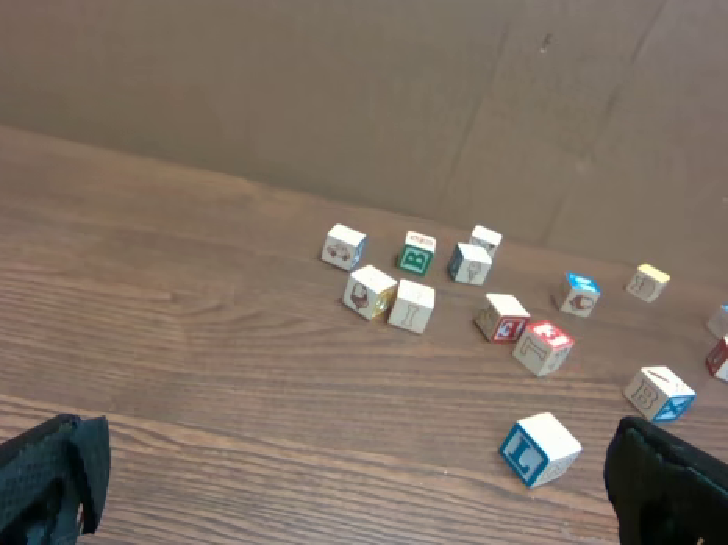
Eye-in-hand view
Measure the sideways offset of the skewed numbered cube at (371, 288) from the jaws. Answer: 0.028 metres to the right
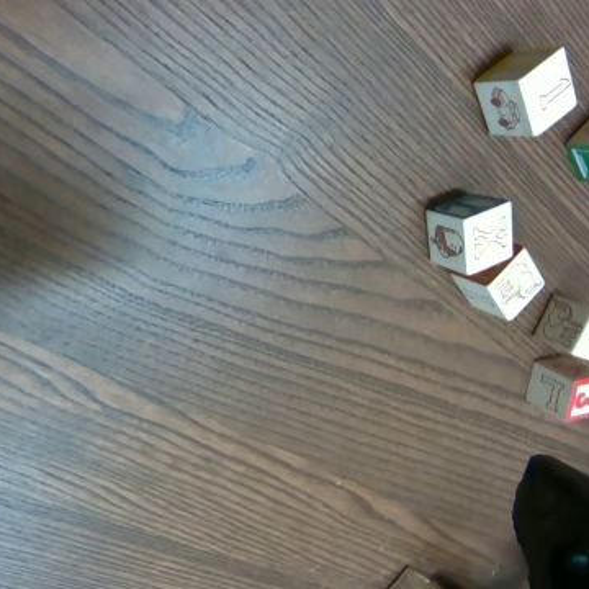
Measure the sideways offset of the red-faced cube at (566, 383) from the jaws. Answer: 0.209 metres to the right
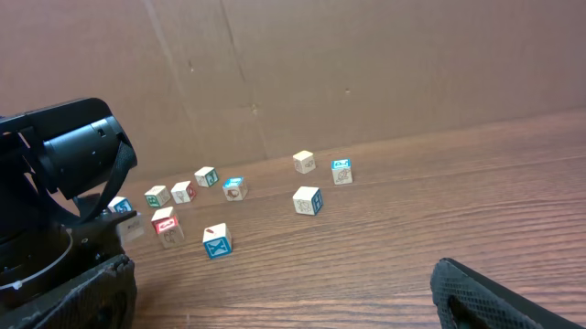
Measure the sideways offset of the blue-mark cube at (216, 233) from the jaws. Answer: 0.101 metres to the left
